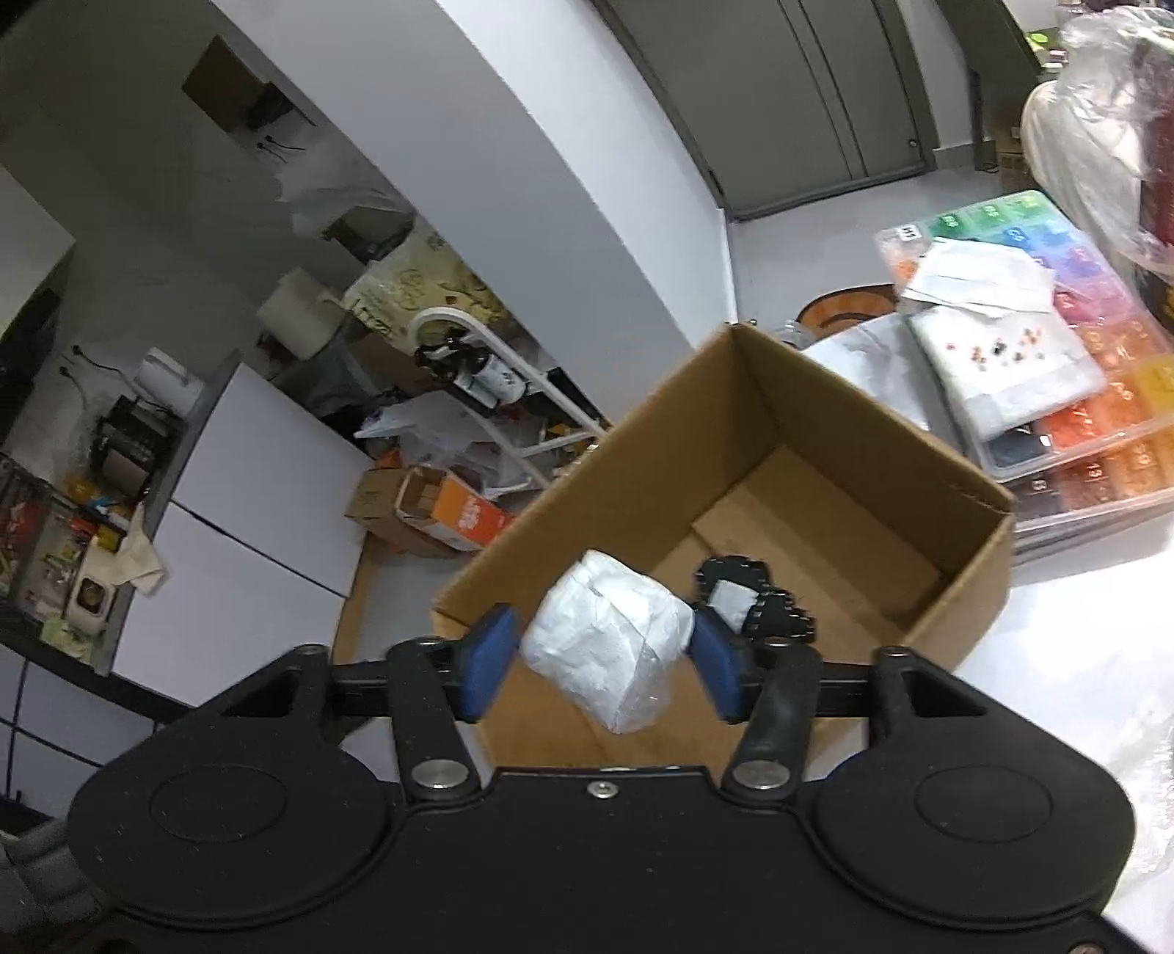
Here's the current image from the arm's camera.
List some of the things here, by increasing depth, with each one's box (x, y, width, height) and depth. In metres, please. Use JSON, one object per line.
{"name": "black plastic part", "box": [721, 643, 102, 161], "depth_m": 0.066}
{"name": "black plastic part", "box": [387, 641, 93, 160], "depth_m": 0.066}
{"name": "black plastic part", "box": [742, 587, 74, 56], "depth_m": 0.245}
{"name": "cardboard box", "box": [434, 326, 579, 446], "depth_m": 0.250}
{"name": "black plastic part", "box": [695, 556, 76, 46], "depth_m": 0.258}
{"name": "cardboard box", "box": [994, 126, 44, 67], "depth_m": 0.966}
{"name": "white metal rack", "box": [408, 307, 197, 189], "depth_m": 1.157}
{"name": "cardboard box", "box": [395, 466, 118, 85], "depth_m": 1.235}
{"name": "gray door", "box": [597, 0, 327, 217], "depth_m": 1.279}
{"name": "cardboard box", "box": [346, 467, 110, 90], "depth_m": 1.397}
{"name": "paper towel roll", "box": [258, 267, 88, 93], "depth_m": 1.478}
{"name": "cardboard box", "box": [348, 332, 93, 64], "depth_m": 1.547}

